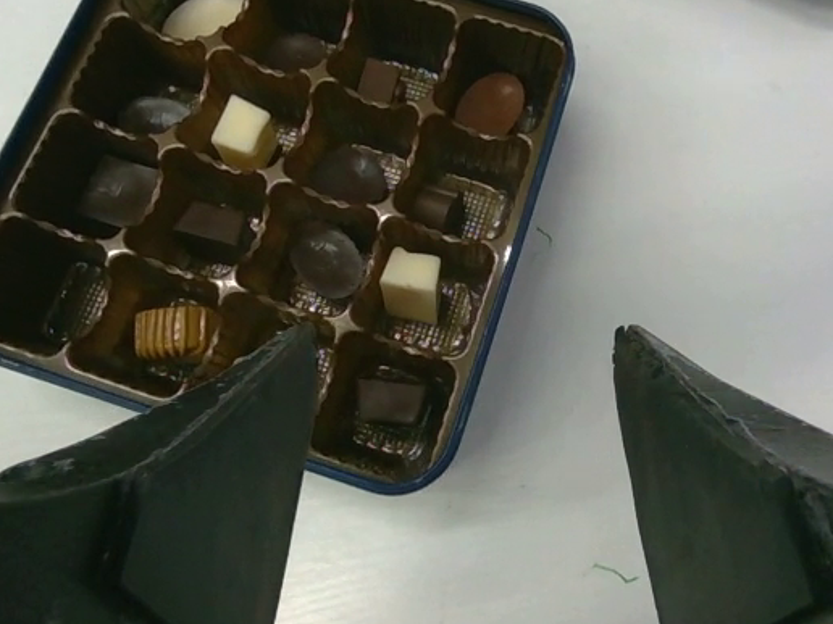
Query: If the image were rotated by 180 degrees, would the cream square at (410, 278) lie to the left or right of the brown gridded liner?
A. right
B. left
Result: B. left
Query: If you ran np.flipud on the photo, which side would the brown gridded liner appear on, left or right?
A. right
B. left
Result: B. left
